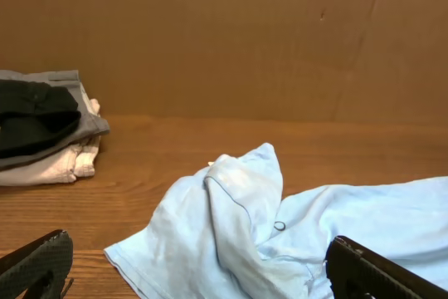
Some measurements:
> Where the black garment at pixel (31, 107) is the reference, is the blue fabric at pixel (164, 264) right or left of it in the photo?
right
> Direction in the image for moving the black garment at pixel (31, 107) to the blue fabric at pixel (164, 264)? Answer up or down.
down
